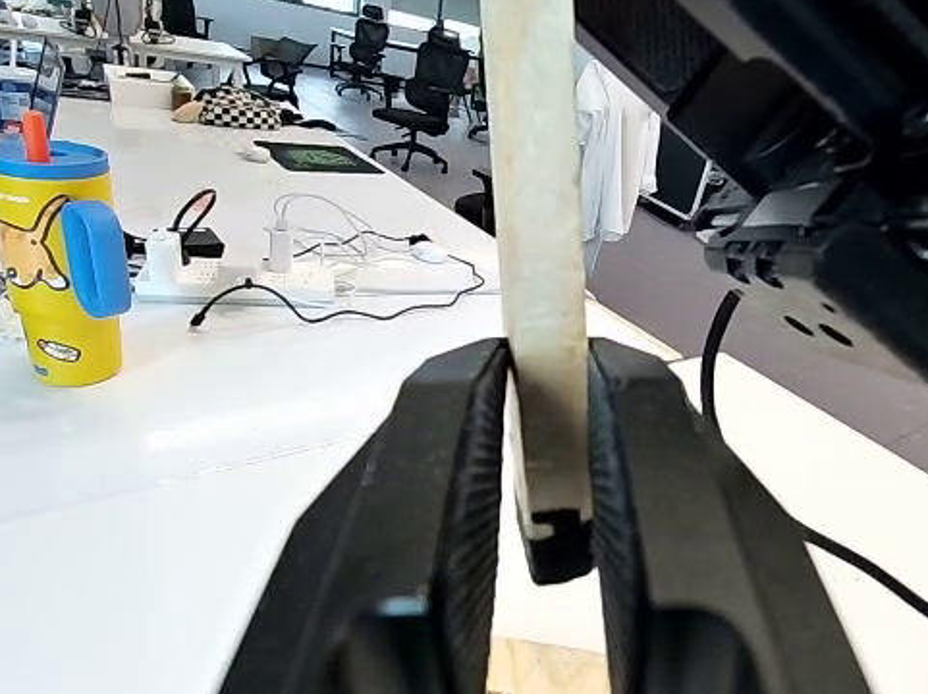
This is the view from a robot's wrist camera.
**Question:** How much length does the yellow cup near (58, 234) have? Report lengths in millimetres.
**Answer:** 204 mm

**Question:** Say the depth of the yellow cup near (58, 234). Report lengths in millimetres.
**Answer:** 474 mm

